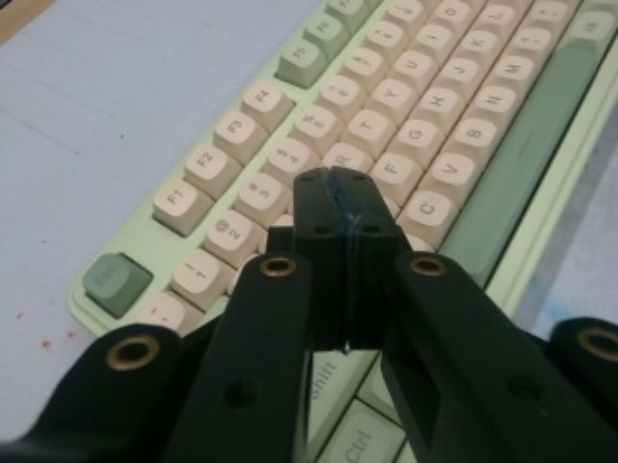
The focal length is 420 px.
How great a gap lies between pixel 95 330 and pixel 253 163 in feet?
0.285

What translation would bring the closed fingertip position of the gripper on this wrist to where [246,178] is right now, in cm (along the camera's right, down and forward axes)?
(-3.0, -1.7, 6.1)

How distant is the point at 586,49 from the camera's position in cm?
17.2

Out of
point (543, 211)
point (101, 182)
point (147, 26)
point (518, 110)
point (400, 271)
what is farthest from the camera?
point (147, 26)

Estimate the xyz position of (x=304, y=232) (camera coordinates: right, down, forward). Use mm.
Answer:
(-1, 0, 86)

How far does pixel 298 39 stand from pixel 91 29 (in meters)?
0.202

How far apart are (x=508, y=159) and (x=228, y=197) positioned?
0.106 metres

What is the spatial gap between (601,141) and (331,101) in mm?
118

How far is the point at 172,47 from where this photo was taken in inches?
10.78

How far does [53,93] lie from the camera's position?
0.275m

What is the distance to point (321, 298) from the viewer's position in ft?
0.287

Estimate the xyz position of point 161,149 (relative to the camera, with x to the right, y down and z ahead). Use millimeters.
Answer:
(-81, -45, 229)

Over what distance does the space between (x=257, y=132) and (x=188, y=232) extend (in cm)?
5.0

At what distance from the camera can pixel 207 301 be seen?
0.475ft

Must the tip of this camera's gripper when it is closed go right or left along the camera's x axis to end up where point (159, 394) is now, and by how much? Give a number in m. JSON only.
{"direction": "left", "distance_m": 0.024}

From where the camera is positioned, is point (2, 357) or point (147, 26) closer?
point (2, 357)

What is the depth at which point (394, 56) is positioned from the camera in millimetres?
185

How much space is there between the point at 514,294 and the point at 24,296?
8.39 inches

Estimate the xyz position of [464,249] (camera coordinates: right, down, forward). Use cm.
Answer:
(5.1, 0.6, 13.8)

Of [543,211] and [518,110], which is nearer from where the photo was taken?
[543,211]

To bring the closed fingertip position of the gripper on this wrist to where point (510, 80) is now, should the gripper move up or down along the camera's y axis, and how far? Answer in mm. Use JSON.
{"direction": "up", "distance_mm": 56}

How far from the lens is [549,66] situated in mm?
171

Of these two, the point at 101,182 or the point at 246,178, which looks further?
the point at 101,182

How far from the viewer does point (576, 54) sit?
0.553 feet

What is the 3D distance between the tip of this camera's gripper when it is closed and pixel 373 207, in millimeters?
17

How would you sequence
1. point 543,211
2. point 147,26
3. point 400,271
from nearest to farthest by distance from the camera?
point 400,271 < point 543,211 < point 147,26

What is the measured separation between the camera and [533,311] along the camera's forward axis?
0.151 metres
